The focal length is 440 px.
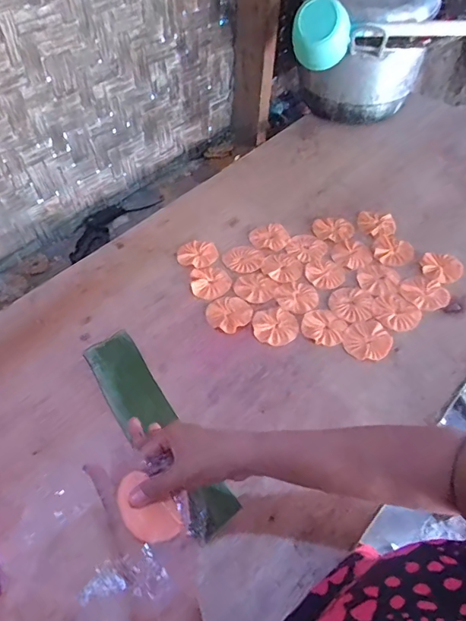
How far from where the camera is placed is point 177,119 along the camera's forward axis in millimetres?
1075

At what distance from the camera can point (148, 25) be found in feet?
2.898

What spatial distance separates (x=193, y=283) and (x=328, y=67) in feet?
1.903

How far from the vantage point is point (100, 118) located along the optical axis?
915mm

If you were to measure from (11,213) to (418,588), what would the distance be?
2.944 feet

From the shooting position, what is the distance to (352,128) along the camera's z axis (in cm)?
109.0

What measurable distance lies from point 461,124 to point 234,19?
1.931 ft

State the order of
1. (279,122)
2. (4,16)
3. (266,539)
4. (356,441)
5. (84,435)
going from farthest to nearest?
(279,122) → (4,16) → (84,435) → (266,539) → (356,441)

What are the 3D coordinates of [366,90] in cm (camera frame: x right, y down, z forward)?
(31.3, -51.7, 103.8)

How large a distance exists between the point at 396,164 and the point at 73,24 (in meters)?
0.706

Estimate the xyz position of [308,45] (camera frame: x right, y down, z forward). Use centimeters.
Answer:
(15.3, -54.0, 89.7)

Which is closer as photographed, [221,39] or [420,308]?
[420,308]

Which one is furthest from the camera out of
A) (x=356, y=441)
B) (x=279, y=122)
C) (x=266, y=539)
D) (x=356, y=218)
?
(x=279, y=122)

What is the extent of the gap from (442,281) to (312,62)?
54.1 centimetres

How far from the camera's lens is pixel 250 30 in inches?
40.29

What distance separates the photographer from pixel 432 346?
2.329 feet

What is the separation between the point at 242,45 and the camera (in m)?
1.064

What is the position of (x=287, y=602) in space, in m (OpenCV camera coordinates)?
(0.061, 0.328, 0.495)

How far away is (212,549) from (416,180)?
2.768 feet

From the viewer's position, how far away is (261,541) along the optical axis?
0.533m

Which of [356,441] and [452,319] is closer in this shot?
[356,441]

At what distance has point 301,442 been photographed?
1.417 feet

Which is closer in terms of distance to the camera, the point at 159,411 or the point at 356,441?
the point at 356,441
